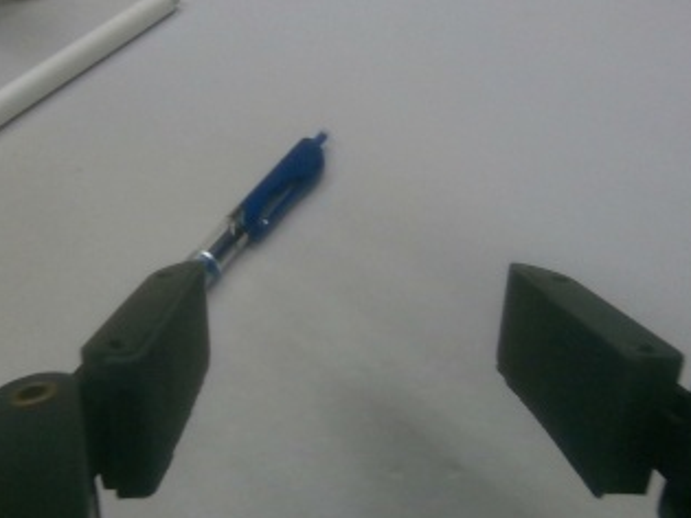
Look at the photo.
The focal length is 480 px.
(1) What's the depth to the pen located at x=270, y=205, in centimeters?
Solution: About 17.2 centimeters from the camera.
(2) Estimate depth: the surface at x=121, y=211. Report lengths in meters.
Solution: The surface at x=121, y=211 sits about 0.178 meters away.
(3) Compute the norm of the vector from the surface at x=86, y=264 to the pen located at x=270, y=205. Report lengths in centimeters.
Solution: Estimated: 6.9 centimeters.
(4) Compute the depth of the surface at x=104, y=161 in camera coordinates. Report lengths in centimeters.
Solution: About 19.4 centimeters.
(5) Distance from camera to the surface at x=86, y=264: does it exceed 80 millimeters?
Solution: yes
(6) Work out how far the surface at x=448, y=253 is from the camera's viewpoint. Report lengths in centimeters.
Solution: Looks like 17.0 centimeters.
